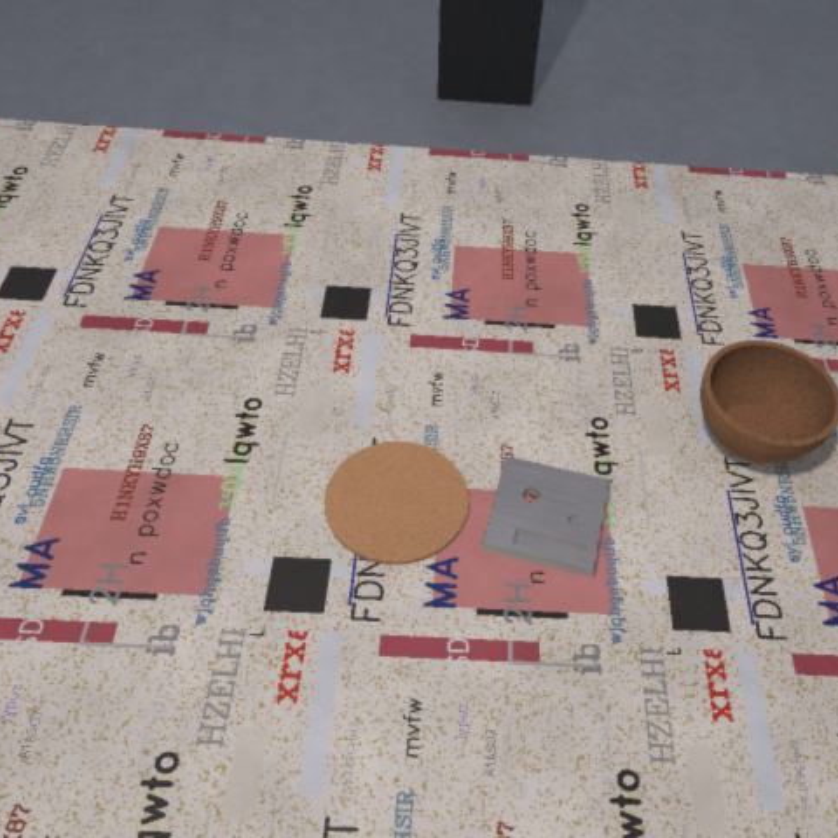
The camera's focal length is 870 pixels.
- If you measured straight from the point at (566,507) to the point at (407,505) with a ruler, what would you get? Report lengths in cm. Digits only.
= 10.1
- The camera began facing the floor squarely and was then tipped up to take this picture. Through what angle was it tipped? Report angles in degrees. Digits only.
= 39
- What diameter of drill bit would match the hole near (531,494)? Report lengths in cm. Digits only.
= 1.1
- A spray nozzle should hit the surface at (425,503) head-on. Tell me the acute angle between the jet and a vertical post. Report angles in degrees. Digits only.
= 0
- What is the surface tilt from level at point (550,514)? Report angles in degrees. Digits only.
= 0
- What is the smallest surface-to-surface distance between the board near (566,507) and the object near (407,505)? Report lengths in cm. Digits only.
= 1.4
